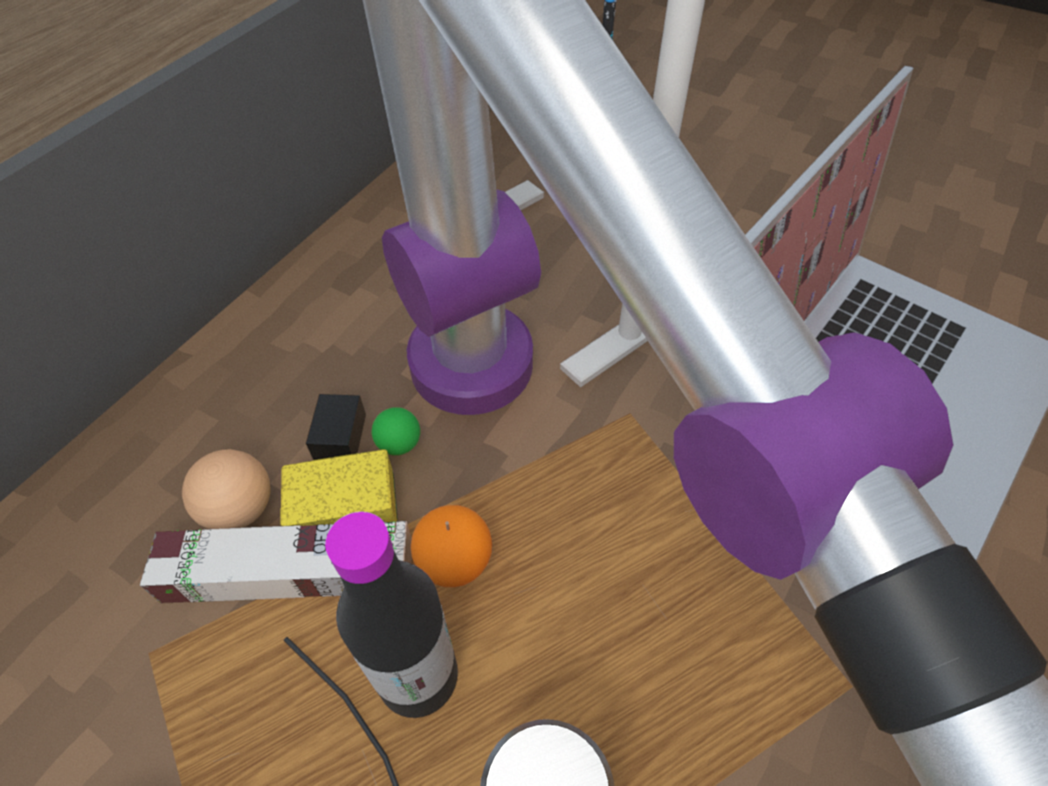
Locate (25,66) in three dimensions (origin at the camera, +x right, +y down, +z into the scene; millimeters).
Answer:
(-1694, -1109, 2409)

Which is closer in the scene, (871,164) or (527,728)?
(527,728)

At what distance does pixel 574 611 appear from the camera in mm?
553

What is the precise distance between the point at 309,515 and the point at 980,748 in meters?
0.450

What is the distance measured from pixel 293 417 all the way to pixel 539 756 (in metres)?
0.397

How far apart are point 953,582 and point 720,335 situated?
0.469ft

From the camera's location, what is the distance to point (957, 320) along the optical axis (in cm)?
71.8

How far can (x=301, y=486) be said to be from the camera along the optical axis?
57.6 cm

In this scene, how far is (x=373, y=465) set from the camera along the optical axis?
587 millimetres

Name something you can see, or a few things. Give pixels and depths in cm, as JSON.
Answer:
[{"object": "block", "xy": [335, 426], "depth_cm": 62.0}, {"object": "box", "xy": [249, 563], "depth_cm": 53.7}]

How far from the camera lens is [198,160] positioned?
0.703m

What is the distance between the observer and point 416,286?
550 millimetres

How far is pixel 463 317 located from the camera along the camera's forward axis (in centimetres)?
57.2

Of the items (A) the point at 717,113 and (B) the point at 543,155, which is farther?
(A) the point at 717,113

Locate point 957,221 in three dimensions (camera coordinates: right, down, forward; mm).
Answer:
(506, -200, 827)

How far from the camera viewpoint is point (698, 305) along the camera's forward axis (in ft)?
1.111

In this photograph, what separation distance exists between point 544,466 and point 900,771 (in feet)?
1.119

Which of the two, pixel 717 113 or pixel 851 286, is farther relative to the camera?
pixel 717 113
